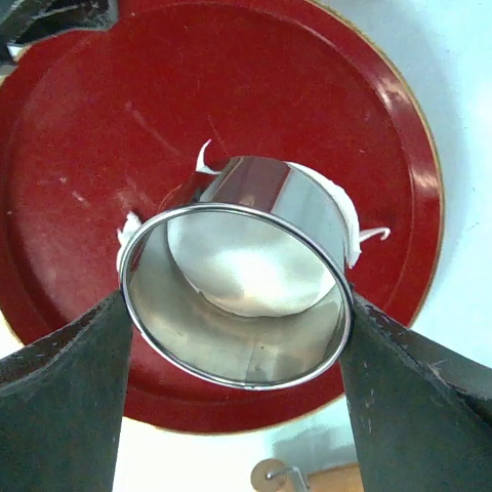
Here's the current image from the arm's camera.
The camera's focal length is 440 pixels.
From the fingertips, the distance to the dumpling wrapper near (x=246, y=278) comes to 0.3 in.
